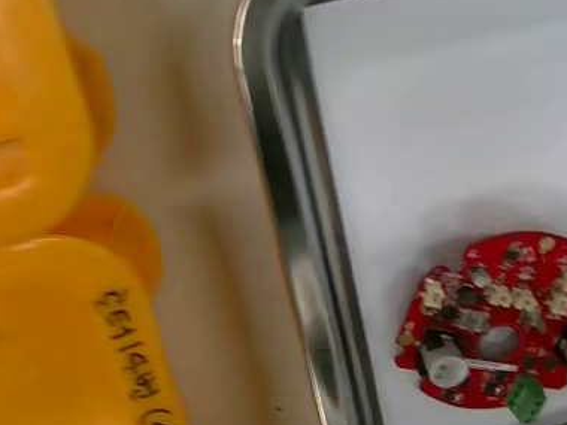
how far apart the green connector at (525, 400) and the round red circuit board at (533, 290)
Approximately 5.3 centimeters.
